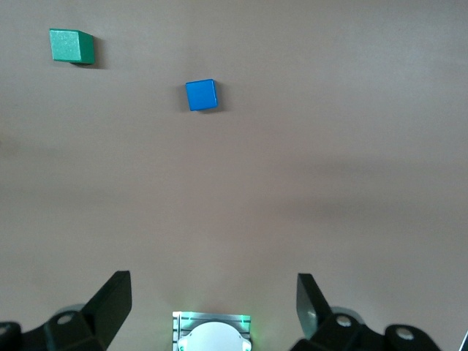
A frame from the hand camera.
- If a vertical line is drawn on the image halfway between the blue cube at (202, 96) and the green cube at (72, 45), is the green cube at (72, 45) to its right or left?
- Left
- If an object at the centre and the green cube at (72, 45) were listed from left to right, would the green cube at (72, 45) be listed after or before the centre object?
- Before
